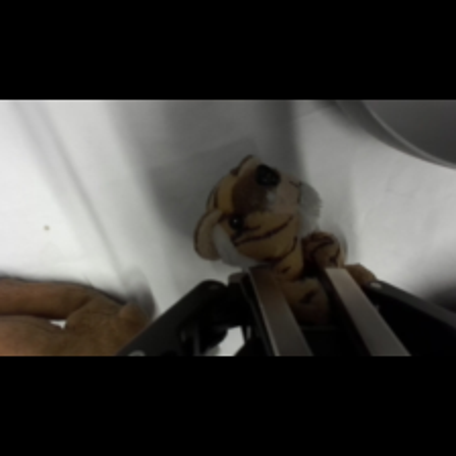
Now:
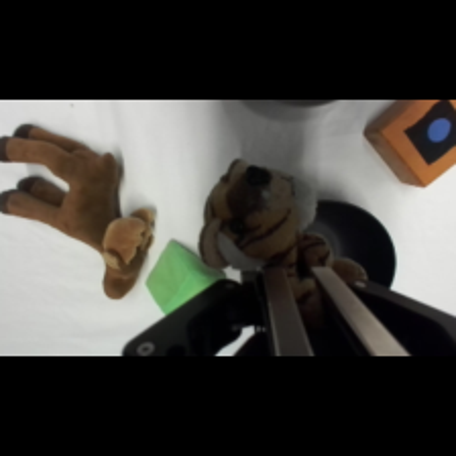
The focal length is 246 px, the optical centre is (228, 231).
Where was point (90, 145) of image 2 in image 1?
[94, 283]
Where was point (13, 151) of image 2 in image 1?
out of view
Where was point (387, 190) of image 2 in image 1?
out of view
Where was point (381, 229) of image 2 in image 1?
out of view
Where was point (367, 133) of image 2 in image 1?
out of view
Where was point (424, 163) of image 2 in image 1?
out of view
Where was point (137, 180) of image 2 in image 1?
hidden
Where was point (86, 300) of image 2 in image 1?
out of view
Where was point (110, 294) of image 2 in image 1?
out of view
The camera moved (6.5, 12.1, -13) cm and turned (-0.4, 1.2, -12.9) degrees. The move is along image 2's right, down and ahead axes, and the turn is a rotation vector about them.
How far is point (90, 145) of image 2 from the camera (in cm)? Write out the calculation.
Match in image 1: (94, 283)
Lens distortion: small
With the camera's turn undone = (94, 283) rotated by (0.4, -1.2, 12.9) degrees = (79, 250)
Disparity in y = 250 − 145 = 105 px
Pixels from centre = 250 − 231 = 19 px
Depth = (focal length × move down − pixels from centre × move ahead) / disparity = (246 × 12.1 − 19 × (-13)) / 105 = (2976.6 − (-247)) / 105 = 3223.6 / 105 = 30.7 cm
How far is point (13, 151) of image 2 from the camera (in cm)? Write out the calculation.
Match in image 1: out of view, so can't triangulate
Depth ≈ 26.6 cm
